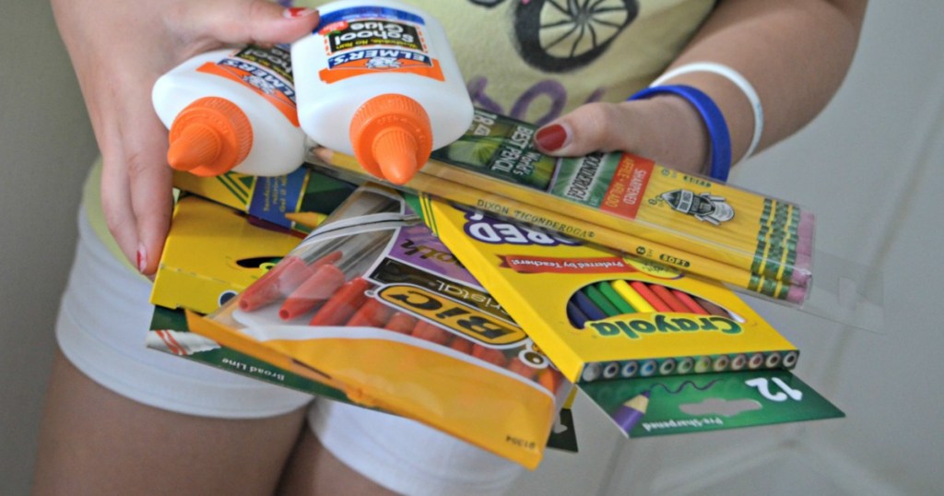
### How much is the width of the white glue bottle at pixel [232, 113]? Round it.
Just about 0.05 meters.

